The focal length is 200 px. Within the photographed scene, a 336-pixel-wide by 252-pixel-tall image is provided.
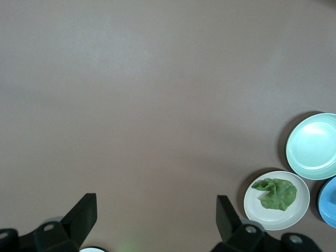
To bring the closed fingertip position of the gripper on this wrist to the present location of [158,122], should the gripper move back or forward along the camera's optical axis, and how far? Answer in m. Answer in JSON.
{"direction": "forward", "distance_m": 0.426}

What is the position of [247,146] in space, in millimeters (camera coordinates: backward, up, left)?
(-602, -55, -229)

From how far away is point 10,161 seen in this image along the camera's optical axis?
0.619 metres

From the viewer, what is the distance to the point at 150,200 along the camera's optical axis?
25.22 inches

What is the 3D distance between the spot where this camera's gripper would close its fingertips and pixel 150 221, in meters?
0.548

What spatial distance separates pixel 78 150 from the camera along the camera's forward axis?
2.001ft

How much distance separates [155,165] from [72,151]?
252 millimetres

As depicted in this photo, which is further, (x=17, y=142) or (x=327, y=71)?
(x=17, y=142)

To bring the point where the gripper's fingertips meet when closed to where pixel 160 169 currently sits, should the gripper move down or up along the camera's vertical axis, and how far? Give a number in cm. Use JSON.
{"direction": "down", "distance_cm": 6.3}

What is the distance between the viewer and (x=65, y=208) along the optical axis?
649 millimetres

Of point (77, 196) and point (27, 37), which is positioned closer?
point (27, 37)

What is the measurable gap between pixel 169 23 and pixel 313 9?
377 mm

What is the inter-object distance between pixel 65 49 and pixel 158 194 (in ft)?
1.639

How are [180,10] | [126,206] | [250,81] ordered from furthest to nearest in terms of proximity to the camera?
1. [126,206]
2. [250,81]
3. [180,10]

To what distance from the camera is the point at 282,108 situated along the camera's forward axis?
57.9 cm

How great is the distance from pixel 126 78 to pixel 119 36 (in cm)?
11.0

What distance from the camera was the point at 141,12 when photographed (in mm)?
533

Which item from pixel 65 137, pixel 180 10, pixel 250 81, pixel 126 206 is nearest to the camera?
pixel 180 10

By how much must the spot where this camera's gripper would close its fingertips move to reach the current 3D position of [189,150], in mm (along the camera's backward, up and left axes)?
(-442, -5, -69)

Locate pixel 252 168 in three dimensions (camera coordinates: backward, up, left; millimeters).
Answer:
(-616, -123, -251)

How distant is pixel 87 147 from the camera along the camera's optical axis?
60.8 centimetres

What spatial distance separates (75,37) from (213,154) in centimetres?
50.9

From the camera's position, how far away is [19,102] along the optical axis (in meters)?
0.583

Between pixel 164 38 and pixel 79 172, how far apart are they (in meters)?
0.470

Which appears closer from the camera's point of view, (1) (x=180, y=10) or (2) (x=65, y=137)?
(1) (x=180, y=10)

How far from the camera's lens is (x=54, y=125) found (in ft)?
1.953

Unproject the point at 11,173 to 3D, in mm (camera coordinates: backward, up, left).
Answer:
(-628, -143, 491)
